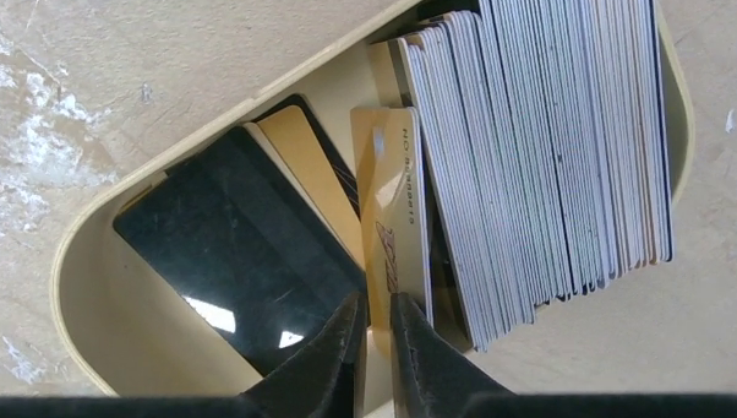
Let me know the depth of the tan oval tray located at column 98, row 313. In centimetres, please.
16.0 cm.
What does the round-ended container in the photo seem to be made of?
Tan plastic
Is the black card located at column 234, row 251 less than 44 cm out from the lens? Yes or no?
Yes.
How much distance separates the camera from the surface at column 583, row 270? In centimetres, please.
14.6 cm.
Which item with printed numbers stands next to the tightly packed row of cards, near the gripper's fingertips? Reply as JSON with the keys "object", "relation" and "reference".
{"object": "gold card", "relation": "next to", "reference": "row of cards"}
Find the distance between the gold card located at column 393, row 215 and the camera. In centimetres, please.
15.8 cm.
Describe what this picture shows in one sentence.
A black gripper reaches over a tan tray with rounded ends that holds a packed row of cards on edge, a few loose black and gold cards, and one gold card standing near the gripper's fingers.
